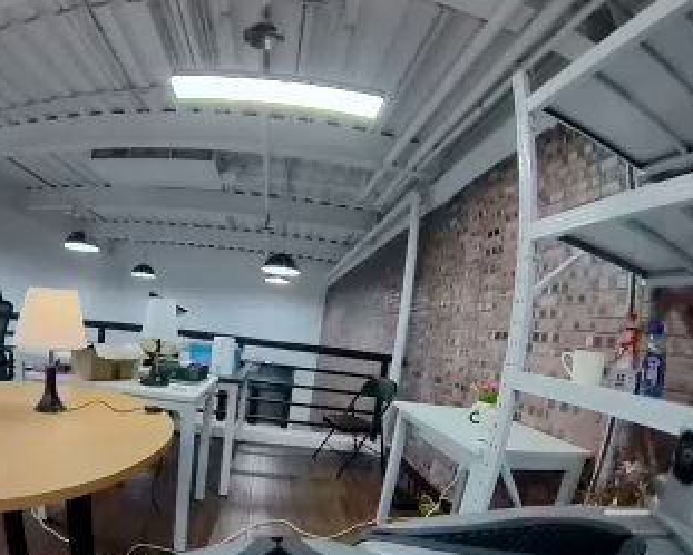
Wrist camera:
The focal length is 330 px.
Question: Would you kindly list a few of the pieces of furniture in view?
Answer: Round table, white tables, folding chair, shelving unit

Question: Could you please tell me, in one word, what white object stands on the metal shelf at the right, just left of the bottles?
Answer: Mug

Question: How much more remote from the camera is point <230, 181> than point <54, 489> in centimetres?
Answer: 338.8

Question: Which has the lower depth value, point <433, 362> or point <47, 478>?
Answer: point <47, 478>

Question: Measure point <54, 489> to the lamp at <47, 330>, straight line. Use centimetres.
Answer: 50.2

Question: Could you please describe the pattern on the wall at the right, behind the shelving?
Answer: It has a brick-like pattern of small rectangles in mixed brown, grey and pinkish tones.

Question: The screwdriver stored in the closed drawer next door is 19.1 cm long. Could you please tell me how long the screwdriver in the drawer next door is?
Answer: 19.1 cm

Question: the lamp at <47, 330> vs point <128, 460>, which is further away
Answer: lamp at <47, 330>

